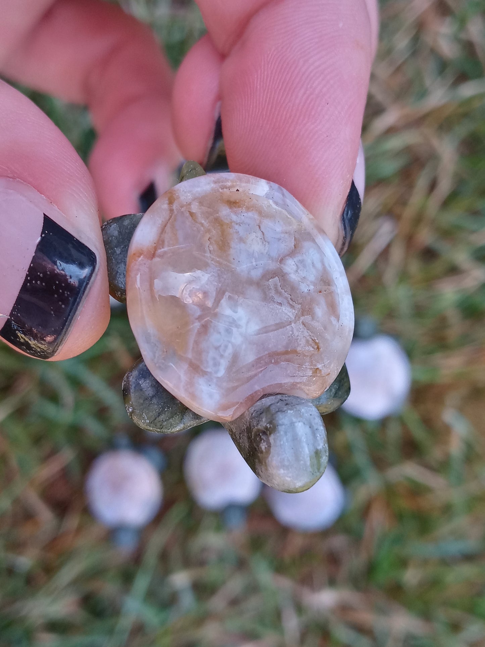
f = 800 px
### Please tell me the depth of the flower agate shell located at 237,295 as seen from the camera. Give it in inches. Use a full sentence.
Looking through the camera, the flower agate shell located at 237,295 is about 3.4 in away.

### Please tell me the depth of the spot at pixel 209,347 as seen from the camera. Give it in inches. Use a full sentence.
In camera coordinates, the spot at pixel 209,347 has a depth of 3.4 in.

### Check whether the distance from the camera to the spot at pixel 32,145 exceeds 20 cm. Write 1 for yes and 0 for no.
0

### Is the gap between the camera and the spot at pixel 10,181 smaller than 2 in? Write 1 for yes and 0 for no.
0

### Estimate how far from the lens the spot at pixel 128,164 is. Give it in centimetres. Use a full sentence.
Along the camera's viewing axis, the spot at pixel 128,164 is 12.3 cm out.

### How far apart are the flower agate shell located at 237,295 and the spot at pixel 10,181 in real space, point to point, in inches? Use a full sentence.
The vector from the flower agate shell located at 237,295 to the spot at pixel 10,181 has a length of 1.1 in.

